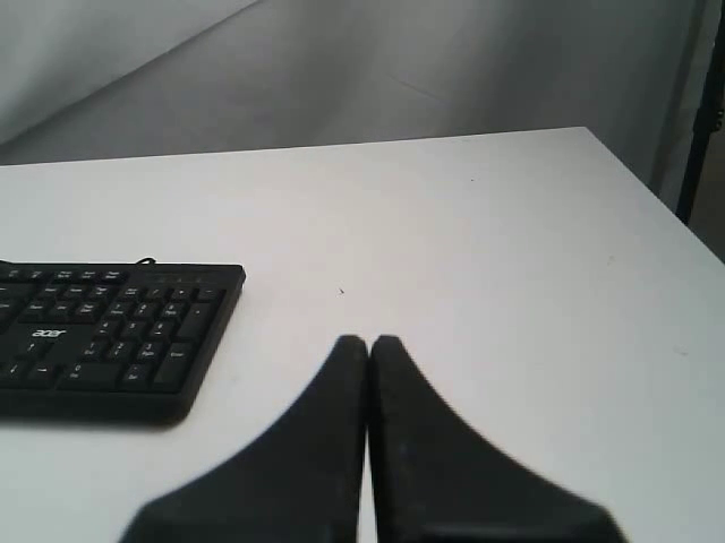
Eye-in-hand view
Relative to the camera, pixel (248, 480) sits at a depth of 62 millimeters.
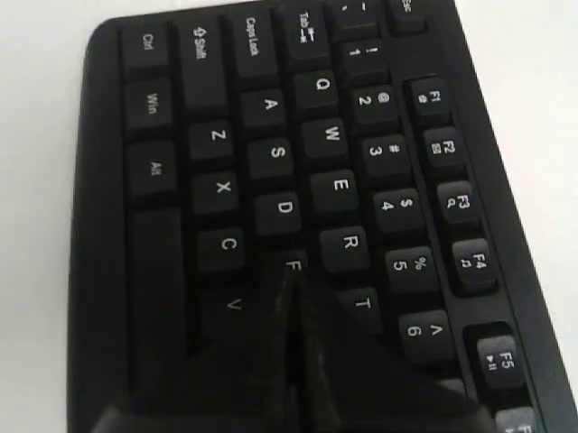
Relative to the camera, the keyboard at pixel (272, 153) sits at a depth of 147 millimeters.
